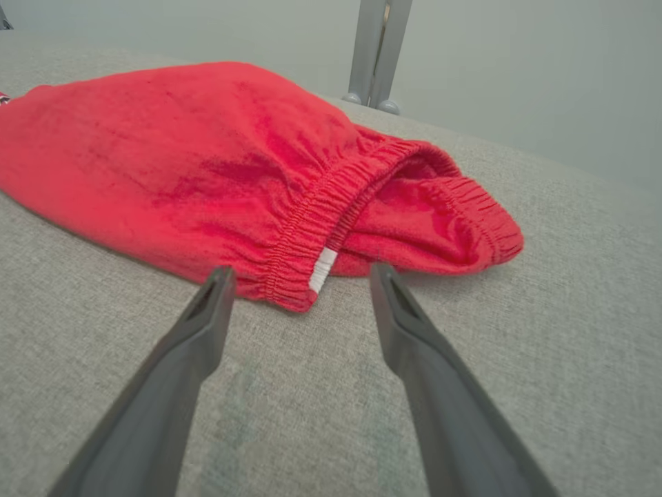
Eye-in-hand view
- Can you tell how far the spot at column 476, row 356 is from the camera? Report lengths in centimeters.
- Roughly 15.2 cm from the viewpoint.
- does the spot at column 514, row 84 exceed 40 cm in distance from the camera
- Yes
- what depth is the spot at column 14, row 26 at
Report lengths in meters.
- Its depth is about 0.771 m.
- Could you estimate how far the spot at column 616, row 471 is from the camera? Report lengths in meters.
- About 0.130 m from the camera.
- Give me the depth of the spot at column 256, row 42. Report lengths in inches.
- 23.6 in from the camera.
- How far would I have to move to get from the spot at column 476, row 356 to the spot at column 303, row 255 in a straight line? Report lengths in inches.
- approx 3.3 in
